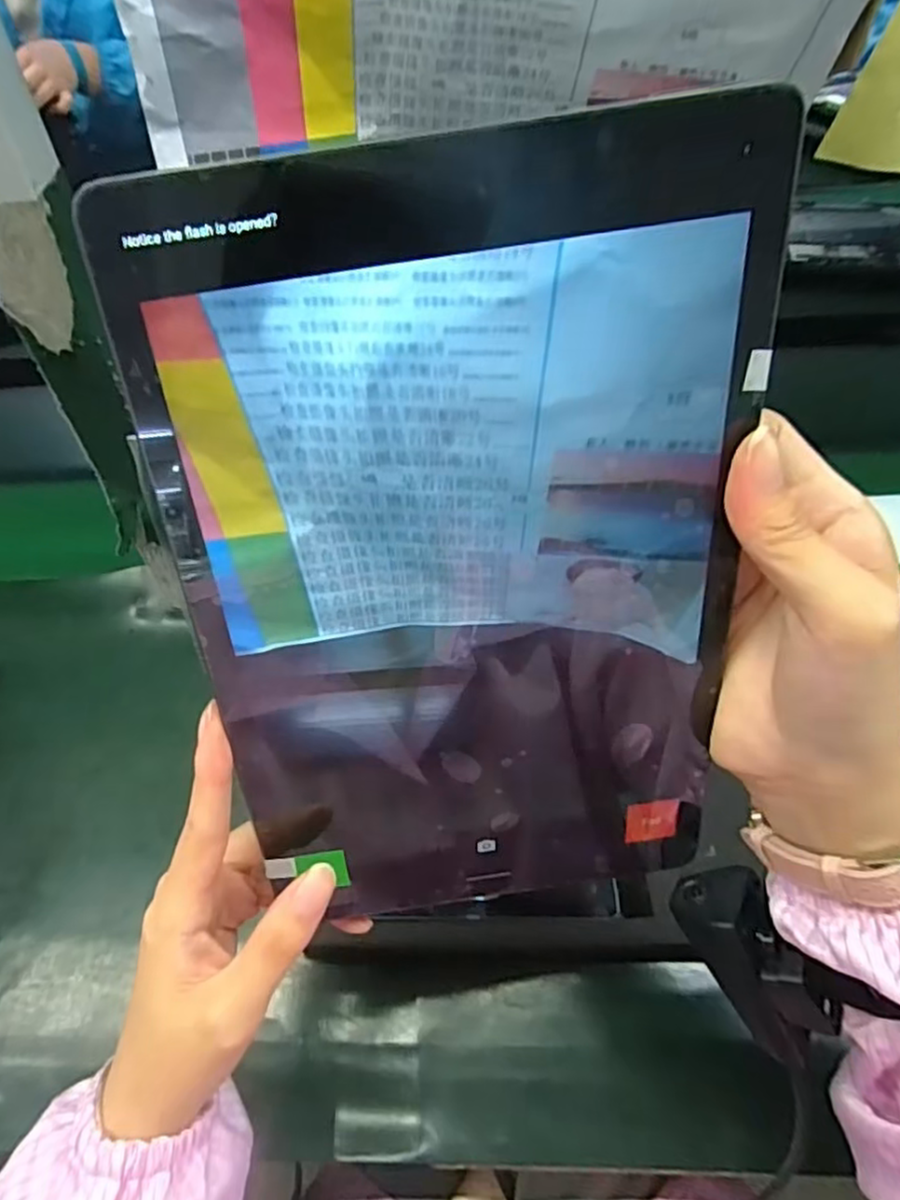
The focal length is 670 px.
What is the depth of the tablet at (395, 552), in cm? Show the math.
Opposite edges: (452, 129), (446, 903)
True size ≈ 24.2 cm
Apparent size = sqrt((452 - 446)^2 + (903 - 129)^2) = 774 px
Depth = focal length * true size / apparent size = 670 * 24.2 / 774 = 20.9 cm
